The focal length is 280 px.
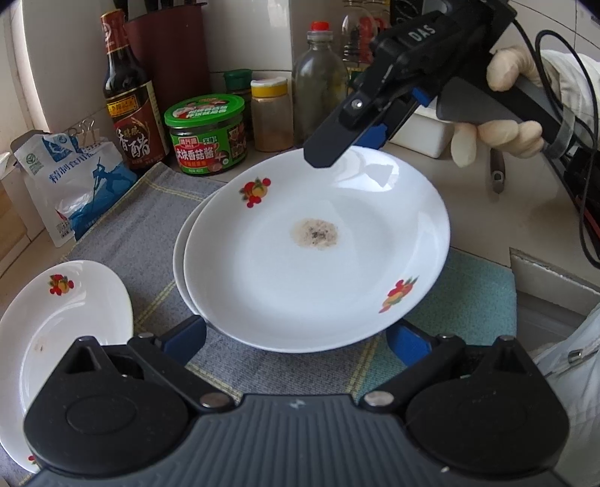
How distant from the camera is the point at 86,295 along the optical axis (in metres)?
0.19

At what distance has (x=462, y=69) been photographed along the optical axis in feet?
0.44

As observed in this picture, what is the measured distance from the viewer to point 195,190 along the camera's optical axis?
304mm

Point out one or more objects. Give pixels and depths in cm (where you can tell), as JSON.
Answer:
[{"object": "teal cloth", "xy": [469, 296], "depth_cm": 18.9}, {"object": "white sleeve", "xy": [570, 86]}, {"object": "white stained plate", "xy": [319, 259], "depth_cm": 18.8}, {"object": "red-capped glass bottle", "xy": [319, 79]}, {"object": "dark vinegar bottle", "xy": [129, 97], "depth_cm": 25.9}, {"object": "green-lidded jar", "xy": [206, 135], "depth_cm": 29.1}]

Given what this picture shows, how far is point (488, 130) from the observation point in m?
0.14

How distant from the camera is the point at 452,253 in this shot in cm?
22.1

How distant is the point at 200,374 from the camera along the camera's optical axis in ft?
0.52

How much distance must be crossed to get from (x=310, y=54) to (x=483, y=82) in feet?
0.67

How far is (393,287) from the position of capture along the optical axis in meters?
0.15

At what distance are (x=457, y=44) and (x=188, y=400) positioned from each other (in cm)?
20.0

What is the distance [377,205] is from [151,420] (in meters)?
0.19

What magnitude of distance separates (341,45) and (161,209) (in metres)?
0.35

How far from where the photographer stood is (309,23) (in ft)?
0.97

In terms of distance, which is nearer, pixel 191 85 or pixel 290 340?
pixel 290 340

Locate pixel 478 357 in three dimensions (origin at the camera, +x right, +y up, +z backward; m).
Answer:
(0.065, -0.038, -0.080)

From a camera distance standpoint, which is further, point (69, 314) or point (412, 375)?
point (69, 314)

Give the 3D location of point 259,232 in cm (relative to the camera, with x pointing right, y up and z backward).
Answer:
(-2.9, 1.4, -21.0)

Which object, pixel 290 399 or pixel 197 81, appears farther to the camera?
pixel 197 81
